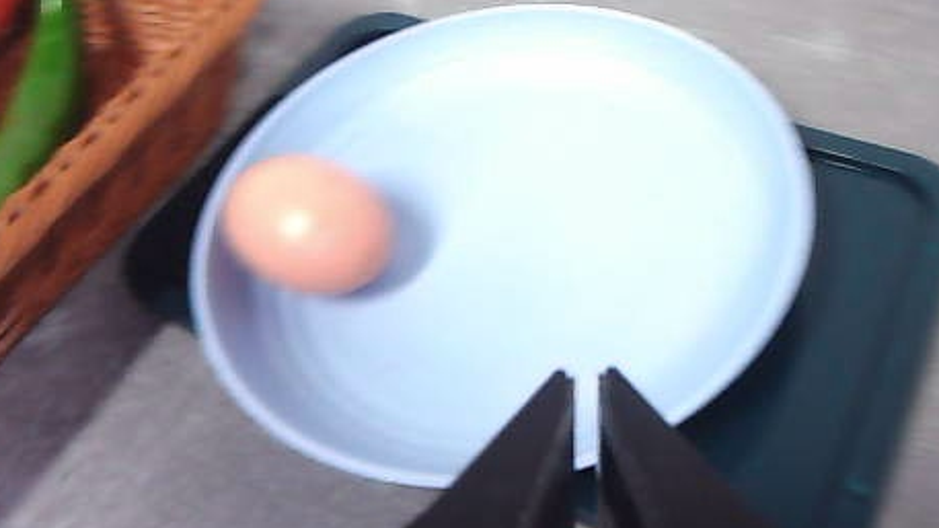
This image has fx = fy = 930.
(1) If you stretched a string from the egg @ column 307, row 222 straight to the black tray @ column 804, row 432, how long would it be (centimeters)? Use a full sentence.
Solution: The 3D distance between the egg @ column 307, row 222 and the black tray @ column 804, row 432 comes to 16.3 cm.
(2) Tell me how wide the egg is. (in centimeters) Use a full sentence.
Solution: The real width of the egg is roughly 5.4 cm.
(3) Which object, the basket or the black tray, has more distance to the camera? Use a full sentence.
Solution: Ranking the basket and the black tray by depth, the farther comes out as the basket.
(4) Can you estimate how far the basket @ column 198, row 31 is from the plate @ column 594, row 185 (centimeters)? Use a full sentence.
Solution: The direct distance between the plate @ column 594, row 185 and the basket @ column 198, row 31 works out to 15.0 cm.
(5) What's the distance from my viewpoint to the plate (centimeters)? Use a full sentence.
Solution: From where the picture was taken, the plate is about 33.1 cm away.
